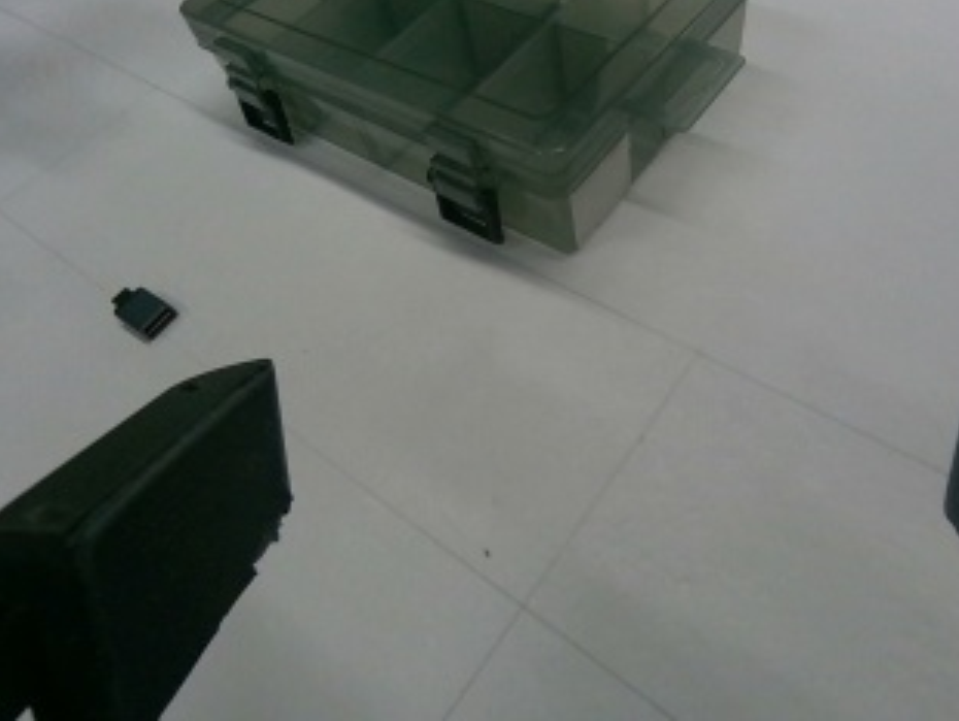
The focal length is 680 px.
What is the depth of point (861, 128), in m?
0.256
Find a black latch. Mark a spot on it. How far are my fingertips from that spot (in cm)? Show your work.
Where the fingertips would meet: pixel (605, 388), depth ~ 11.2 cm
Black latch: pixel (465, 199), depth ~ 22.9 cm
Forward = object depth - fingertip depth = 22.9 - 11.2 = 11.7 cm
Right of the fingertips ~ -3.8 cm
Down from the fingertips ~ -5.7 cm
Total distance = sqrt(forward**2 + right**2 + down**2) = sqrt(11.7**2 + (-3.8)**2 + (-5.7)**2) = 13.6 cm
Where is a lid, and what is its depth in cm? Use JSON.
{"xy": [468, 63], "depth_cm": 28.8}
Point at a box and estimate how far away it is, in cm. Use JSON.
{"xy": [409, 47], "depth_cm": 25.8}
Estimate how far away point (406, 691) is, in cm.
17.4
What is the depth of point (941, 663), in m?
0.160
